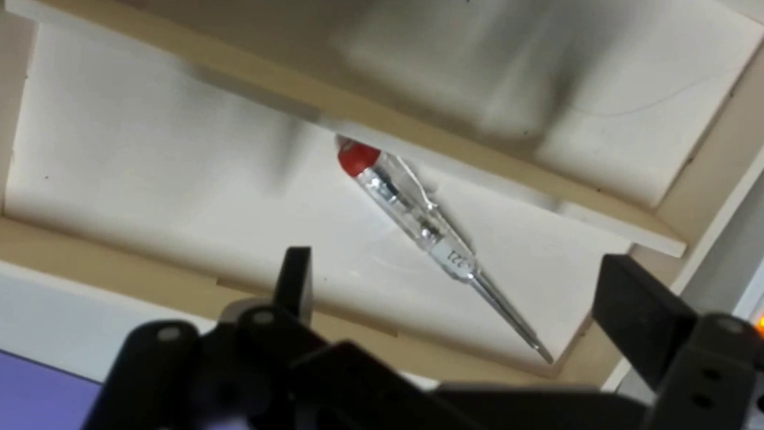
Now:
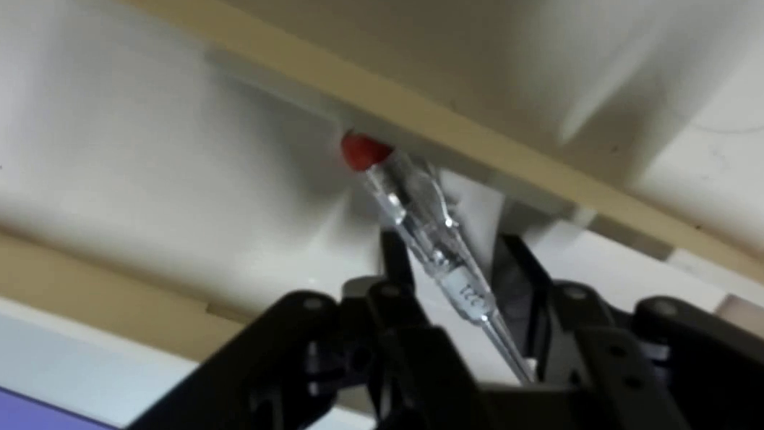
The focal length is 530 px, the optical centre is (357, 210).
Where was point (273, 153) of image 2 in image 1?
[263, 153]
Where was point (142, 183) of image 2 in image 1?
[160, 183]
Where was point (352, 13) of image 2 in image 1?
[316, 42]
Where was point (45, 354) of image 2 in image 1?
[82, 334]
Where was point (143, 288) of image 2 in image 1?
[165, 268]
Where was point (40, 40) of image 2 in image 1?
[78, 77]
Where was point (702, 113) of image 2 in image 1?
[589, 101]
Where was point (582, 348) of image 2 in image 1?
on the gripper
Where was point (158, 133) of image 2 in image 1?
[172, 143]
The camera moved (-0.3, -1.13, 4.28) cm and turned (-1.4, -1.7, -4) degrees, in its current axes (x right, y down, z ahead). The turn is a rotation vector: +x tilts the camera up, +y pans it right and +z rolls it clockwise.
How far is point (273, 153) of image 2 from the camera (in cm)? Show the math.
Same point in image 1: (263, 153)
Lens distortion: small
With the camera's turn undone = (263, 153) rotated by (1.4, 1.7, 4) degrees = (284, 134)
Shift in y = 134 − 153 = -19 px
Pixels from centre = 134 − 210 = -76 px
Depth = (focal length × move down − pixels from centre × move ahead) ÷ shift = (530 × (-1.13) − (-76) × 4.28) ÷ (-19) = (-598.9 − (-325.28)) ÷ (-19) = -273.62 ÷ (-19) = 14.4 cm
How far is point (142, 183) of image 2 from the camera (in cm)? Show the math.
Same point in image 1: (160, 183)
Lens distortion: small
With the camera's turn undone = (160, 183) rotated by (1.4, 1.7, 4) degrees = (180, 157)
Shift in x = 180 − 142 = 38 px
Pixels from centre = 180 − 357 = -177 px
Depth = (focal length × move right − pixels from centre × move ahead) ÷ shift = (530 × (-0.3) − (-177) × 4.28) ÷ 38 = (-159 − (-757.56)) ÷ 38 = 598.56 ÷ 38 = 15.8 cm
